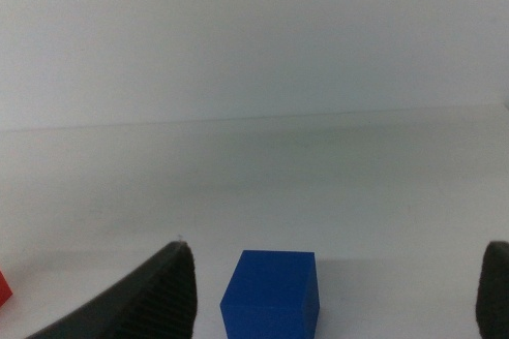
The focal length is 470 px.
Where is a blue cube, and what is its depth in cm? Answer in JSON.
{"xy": [269, 303], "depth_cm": 27.7}
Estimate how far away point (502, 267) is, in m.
0.10
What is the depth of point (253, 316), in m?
0.28
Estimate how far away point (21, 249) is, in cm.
42.2
